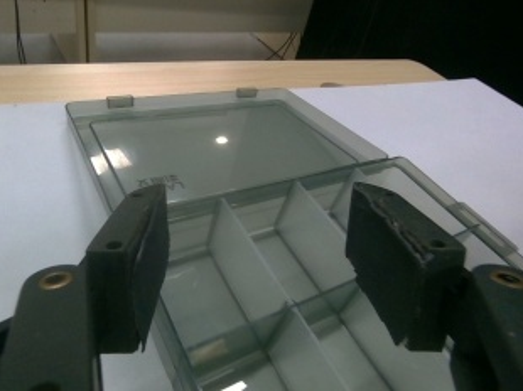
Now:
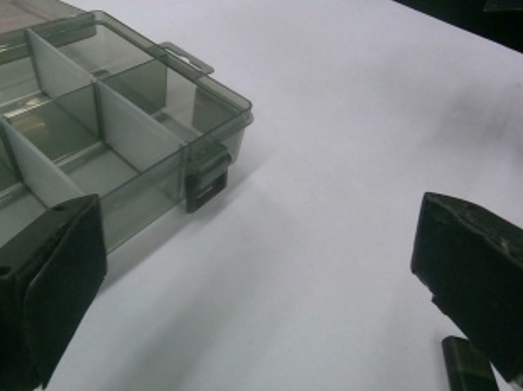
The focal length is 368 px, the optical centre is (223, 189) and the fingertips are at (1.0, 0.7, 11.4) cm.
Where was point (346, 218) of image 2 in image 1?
out of view
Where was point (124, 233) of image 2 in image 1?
out of view
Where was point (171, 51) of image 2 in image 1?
[469, 214]
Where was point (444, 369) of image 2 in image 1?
out of view
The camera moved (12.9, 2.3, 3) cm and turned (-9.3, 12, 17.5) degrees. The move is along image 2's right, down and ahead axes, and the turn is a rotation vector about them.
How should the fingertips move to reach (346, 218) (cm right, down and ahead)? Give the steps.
Same point in image 1: out of view, so can't triangulate
Depth by eye: about 20.6 cm
Right of the camera = (x - centre x) * depth / focal length = (346 - 223) * 20.6 / 368 = 6.9 cm
Down from the camera = (y - centre y) * depth / focal length = (218 - 189) * 20.6 / 368 = 1.6 cm
Offset = (right, down, depth) - fingertips = (6.9, 1.6, 20.6) - (1.0, 0.7, 11.4) = (5.9, 0.9, 9.2) cm
Between the fingers? no
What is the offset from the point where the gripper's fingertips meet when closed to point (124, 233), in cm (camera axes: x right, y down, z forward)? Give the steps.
Same point in image 1: out of view, so can't triangulate
Depth by eye: about 16.2 cm
Right of the camera = (x - centre x) * depth / focal length = (124 - 223) * 16.2 / 368 = -4.4 cm
Down from the camera = (y - centre y) * depth / focal length = (233 - 189) * 16.2 / 368 = 1.9 cm
Offset = (right, down, depth) - fingertips = (-4.4, 1.9, 16.2) - (1.0, 0.7, 11.4) = (-5.4, 1.2, 4.8) cm
Between the fingers? no
